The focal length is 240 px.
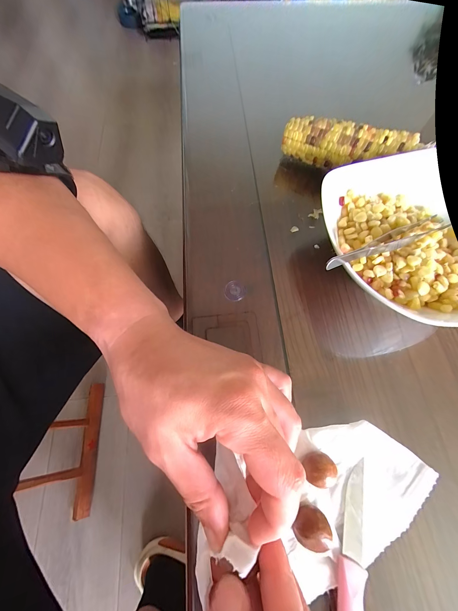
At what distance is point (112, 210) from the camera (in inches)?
10.32

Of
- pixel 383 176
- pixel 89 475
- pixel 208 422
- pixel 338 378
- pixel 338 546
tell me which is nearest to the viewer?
pixel 208 422

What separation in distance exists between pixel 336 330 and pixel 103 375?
64.8 centimetres

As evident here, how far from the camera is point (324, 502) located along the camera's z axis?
0.176 meters

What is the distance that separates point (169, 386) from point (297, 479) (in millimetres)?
76

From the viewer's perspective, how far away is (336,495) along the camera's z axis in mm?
178

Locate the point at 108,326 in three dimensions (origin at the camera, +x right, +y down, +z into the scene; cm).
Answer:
(-7.4, 1.3, 14.7)

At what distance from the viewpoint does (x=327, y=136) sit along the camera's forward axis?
0.905 ft

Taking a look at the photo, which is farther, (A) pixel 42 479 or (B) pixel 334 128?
(A) pixel 42 479

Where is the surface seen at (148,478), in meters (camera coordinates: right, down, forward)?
(-0.209, 0.447, 0.619)

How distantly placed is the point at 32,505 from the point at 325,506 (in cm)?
71.4

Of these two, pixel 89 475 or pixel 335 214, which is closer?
pixel 335 214

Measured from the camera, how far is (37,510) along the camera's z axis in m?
0.551

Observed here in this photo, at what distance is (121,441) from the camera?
65.3 centimetres

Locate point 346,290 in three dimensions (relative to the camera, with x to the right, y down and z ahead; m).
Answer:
(0.127, -0.016, 0.259)

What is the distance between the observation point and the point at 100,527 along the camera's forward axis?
56.9 centimetres

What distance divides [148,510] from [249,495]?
2.023ft

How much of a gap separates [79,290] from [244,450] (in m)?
0.137

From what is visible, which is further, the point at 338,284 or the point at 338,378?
the point at 338,284

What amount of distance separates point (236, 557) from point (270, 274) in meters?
0.219

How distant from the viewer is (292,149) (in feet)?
0.984

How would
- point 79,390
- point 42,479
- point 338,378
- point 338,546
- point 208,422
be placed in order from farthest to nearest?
point 79,390, point 42,479, point 338,378, point 338,546, point 208,422

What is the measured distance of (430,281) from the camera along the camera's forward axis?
20.9cm
